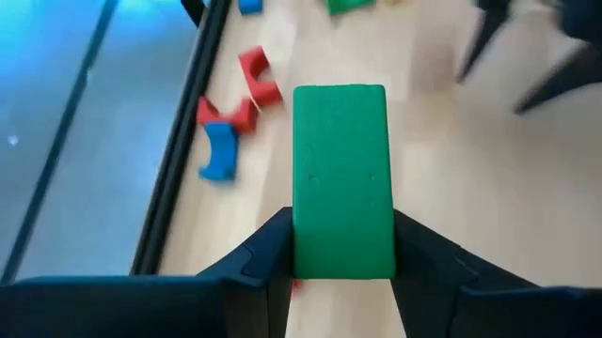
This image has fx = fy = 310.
Please tell me how long the green block at x=343, y=238 is. Reply in plain English.
around 0.057 m
Quick check: the green block at x=343, y=238 wider than 0.014 m? Return a boolean.
true
